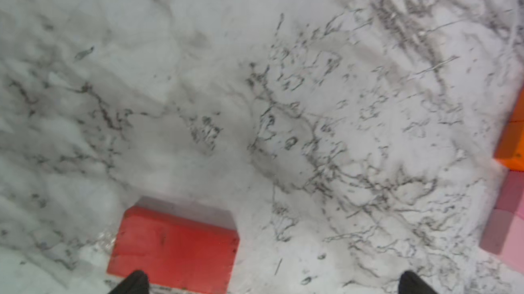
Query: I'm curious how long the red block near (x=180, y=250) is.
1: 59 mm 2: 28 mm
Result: 1
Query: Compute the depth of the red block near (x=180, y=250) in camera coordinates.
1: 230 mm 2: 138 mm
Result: 2
